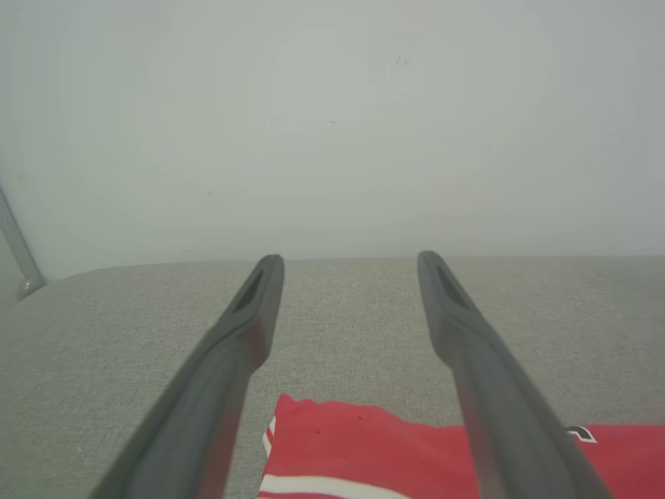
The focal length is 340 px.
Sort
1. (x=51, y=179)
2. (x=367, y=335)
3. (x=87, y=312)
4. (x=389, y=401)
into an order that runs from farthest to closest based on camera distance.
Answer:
(x=51, y=179)
(x=87, y=312)
(x=367, y=335)
(x=389, y=401)

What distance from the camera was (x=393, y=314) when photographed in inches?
13.84

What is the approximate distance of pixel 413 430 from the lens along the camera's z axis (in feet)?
0.726

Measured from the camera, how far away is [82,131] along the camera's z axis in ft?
1.849

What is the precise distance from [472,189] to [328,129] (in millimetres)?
274

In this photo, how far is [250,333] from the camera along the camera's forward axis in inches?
3.17

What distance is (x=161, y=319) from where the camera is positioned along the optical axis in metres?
0.362

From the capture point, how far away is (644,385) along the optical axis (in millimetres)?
253

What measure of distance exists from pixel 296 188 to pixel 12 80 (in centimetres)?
45.4

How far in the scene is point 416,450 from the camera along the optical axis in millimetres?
204

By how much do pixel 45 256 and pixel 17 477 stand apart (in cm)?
58.6

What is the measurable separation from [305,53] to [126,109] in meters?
0.292

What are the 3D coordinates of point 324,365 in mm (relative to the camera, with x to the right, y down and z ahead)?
(-6, 98, 294)

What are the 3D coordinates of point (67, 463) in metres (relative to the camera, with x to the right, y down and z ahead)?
(-0.172, 0.139, 0.233)

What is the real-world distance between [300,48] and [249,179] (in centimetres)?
22.1

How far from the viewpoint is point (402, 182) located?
23.07 inches

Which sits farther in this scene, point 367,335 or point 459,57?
point 459,57

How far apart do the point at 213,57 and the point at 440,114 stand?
1.166 ft

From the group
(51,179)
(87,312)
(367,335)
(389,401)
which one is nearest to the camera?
(389,401)

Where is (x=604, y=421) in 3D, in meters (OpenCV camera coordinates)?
(0.200, 0.127, 0.230)

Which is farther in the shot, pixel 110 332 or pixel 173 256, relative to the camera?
pixel 173 256

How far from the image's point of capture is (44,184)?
61.0 centimetres

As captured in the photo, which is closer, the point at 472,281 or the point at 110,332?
the point at 110,332
